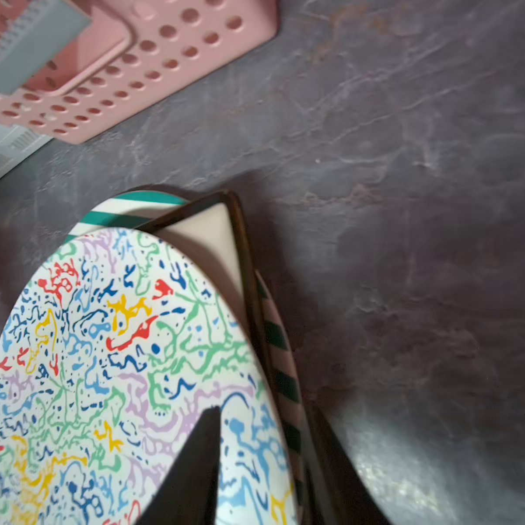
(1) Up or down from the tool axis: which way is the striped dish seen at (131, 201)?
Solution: up
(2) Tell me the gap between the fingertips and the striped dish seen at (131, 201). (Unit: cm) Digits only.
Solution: 16.3
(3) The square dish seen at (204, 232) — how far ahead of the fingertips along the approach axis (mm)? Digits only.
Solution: 71
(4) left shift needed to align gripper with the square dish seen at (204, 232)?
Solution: yep
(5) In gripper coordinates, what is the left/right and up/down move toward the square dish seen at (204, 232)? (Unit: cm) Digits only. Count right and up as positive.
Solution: [-2.7, 3.4]
